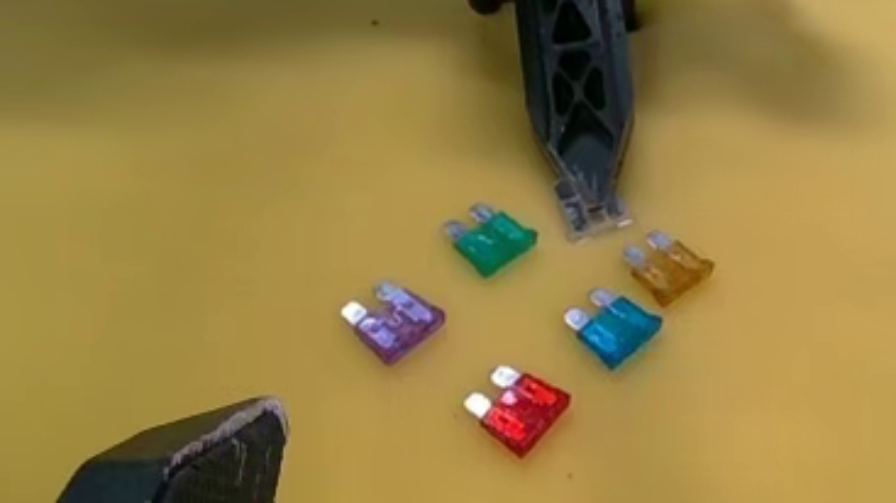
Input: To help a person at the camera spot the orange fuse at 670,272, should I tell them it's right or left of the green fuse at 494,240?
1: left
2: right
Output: 2
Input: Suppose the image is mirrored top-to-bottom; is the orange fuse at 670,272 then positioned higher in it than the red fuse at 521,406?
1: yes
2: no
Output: 2
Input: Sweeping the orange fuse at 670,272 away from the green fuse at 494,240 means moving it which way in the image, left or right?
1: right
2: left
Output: 1
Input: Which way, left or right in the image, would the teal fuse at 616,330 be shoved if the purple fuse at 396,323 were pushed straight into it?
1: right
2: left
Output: 1
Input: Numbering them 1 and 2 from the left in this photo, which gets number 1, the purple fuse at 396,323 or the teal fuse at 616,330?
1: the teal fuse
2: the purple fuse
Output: 2
